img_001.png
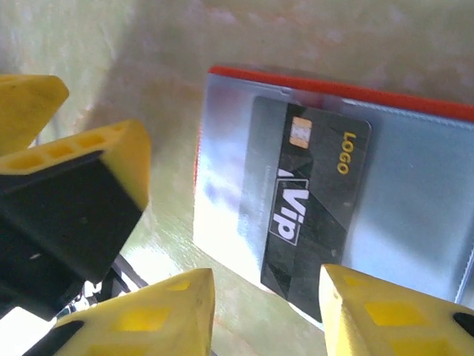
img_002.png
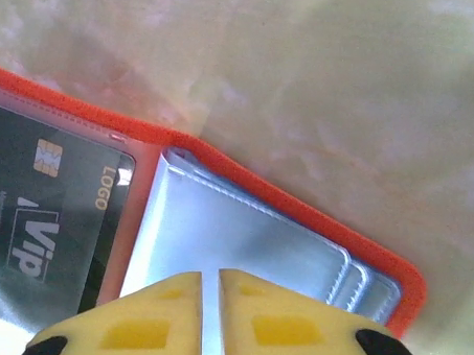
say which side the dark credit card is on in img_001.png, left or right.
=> right
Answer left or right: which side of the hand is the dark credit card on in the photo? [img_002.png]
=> left
